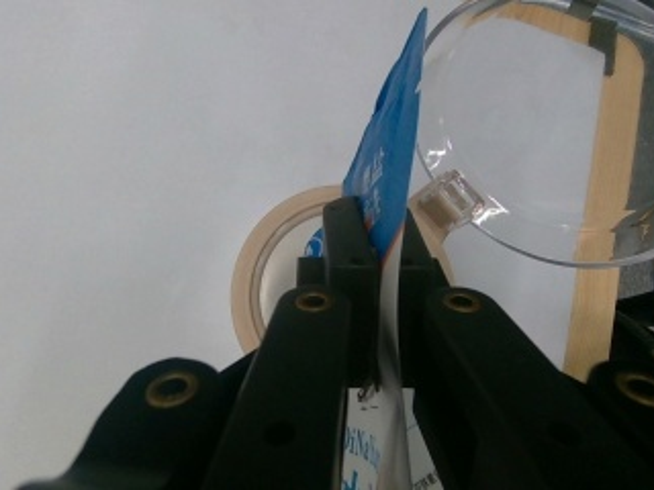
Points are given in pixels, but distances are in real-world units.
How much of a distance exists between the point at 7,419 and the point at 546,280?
0.30 m

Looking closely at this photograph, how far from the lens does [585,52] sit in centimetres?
30.3

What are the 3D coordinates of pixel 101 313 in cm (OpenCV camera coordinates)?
(-11.6, 3.5, 22.9)

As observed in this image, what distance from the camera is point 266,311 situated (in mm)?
153

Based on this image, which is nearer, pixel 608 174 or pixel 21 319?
pixel 21 319

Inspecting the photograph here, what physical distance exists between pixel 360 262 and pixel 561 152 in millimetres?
256

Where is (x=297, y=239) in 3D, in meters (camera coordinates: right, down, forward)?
(-0.011, -0.002, 0.160)

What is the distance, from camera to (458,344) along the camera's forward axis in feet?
0.22

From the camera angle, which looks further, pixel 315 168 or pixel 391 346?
pixel 315 168

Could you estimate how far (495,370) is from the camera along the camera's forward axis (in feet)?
0.20

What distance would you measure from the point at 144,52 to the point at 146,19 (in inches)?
0.82

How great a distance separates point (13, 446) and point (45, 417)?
1.8 centimetres

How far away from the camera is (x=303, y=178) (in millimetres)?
256

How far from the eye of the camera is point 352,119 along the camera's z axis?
0.874 ft

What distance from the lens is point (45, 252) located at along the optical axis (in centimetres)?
22.9

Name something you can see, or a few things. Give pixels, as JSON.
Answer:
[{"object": "clear bowl", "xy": [595, 131]}, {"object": "blue-and-white packet", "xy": [391, 154]}]

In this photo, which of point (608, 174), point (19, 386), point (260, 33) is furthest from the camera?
point (608, 174)

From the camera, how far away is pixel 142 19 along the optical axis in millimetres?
257
